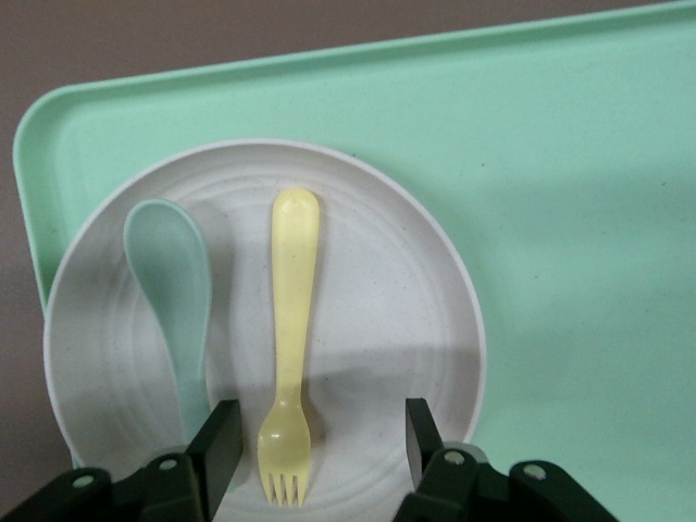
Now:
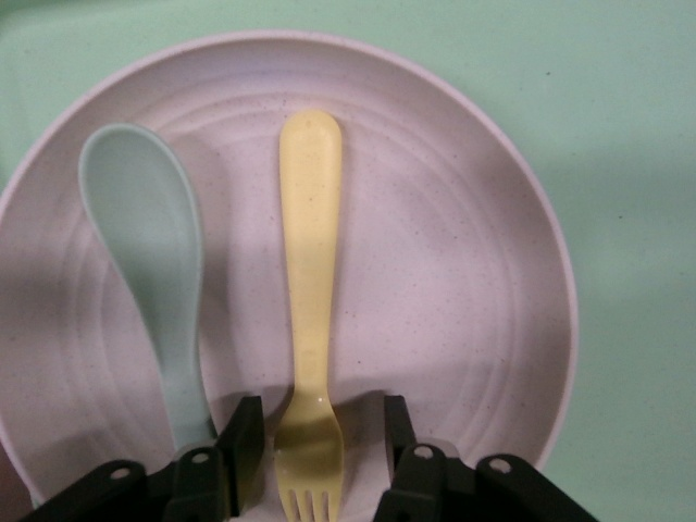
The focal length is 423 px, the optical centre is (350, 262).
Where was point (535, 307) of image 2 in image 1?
[460, 345]
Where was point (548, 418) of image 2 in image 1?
[464, 430]
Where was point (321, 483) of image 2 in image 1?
[292, 469]
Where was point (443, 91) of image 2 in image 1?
[392, 186]
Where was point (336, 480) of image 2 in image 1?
[304, 467]
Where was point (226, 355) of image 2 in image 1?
[225, 367]
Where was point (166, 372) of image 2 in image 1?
[179, 379]
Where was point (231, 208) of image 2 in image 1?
[233, 257]
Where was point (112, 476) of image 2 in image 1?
on the gripper
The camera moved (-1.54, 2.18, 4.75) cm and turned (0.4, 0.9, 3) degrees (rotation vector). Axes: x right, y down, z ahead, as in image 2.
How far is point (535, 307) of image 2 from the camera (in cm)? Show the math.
Same point in image 1: (460, 345)
Lens distortion: small
Corrected for the turn = (460, 345) rotated by (-0.4, -0.9, -3) degrees = (457, 342)
Shift in x = 457 - 535 = -78 px
Pixels from centre = 457 - 350 = 107 px
Depth = (focal length × move right - pixels from centre × move ahead) / shift = (423 × (-1.54) - 107 × 4.75) / (-78) = (-651.42 - 508.25) / (-78) = -1159.67 / (-78) = 14.9 cm
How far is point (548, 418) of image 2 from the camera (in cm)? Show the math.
Same point in image 1: (464, 430)
Lens distortion: small
Corrected for the turn = (464, 430) rotated by (-0.4, -0.9, -3) degrees = (466, 427)
Shift in x = 466 - 548 = -82 px
Pixels from centre = 466 - 350 = 116 px
Depth = (focal length × move right - pixels from centre × move ahead) / shift = (423 × (-1.54) - 116 × 4.75) / (-82) = (-651.42 - 551) / (-82) = -1202.42 / (-82) = 14.7 cm
